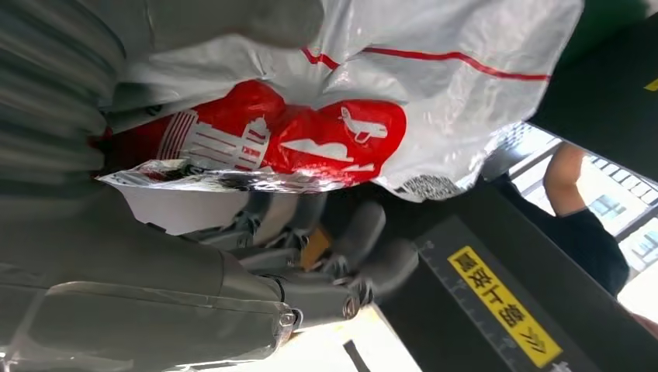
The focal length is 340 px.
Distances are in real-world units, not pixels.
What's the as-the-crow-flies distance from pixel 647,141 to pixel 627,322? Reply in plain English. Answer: Measured in 3D, the distance from pixel 647,141 to pixel 627,322 is 14.0 cm.
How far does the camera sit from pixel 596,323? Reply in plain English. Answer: The estimated depth of pixel 596,323 from the camera is 25.6 cm.
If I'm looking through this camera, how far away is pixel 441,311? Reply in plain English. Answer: The estimated depth of pixel 441,311 from the camera is 26.9 cm.
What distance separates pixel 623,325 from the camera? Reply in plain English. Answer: Pixel 623,325 lies at roughly 25.4 cm from the camera.
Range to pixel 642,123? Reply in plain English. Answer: Measured from the camera, pixel 642,123 is 26.1 cm away.
